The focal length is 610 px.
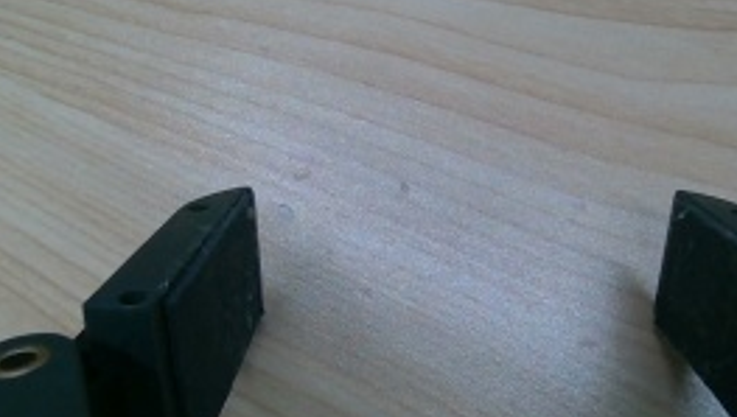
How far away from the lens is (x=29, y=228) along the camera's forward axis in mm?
117

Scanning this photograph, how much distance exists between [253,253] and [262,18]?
67 millimetres

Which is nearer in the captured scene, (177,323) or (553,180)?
(177,323)

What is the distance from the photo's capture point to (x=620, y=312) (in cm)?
10.2

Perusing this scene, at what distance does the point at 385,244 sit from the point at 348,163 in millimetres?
19

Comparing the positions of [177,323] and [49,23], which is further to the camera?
[49,23]

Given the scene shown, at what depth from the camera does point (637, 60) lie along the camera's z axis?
127mm

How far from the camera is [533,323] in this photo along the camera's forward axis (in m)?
0.102

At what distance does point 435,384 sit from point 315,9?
0.087 m

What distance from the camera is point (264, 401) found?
0.099 m

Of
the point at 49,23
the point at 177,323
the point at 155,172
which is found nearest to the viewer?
the point at 177,323

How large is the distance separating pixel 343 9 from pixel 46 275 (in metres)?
0.081

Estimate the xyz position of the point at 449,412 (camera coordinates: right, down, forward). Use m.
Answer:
(0.013, 0.033, 0.096)

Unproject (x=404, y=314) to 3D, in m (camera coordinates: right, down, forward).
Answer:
(0.006, 0.018, 0.104)

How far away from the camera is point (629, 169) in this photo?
0.376 feet

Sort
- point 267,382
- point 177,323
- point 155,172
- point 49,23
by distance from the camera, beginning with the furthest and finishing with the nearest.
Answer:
1. point 49,23
2. point 155,172
3. point 267,382
4. point 177,323

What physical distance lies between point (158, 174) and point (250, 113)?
2.2 centimetres

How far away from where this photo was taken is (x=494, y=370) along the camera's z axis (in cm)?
9.9

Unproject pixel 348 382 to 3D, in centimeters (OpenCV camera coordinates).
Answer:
(-0.3, 2.8, 10.0)

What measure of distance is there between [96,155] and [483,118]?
0.077 m

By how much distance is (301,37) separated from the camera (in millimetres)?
135

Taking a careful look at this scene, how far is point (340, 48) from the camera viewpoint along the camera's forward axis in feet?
0.436
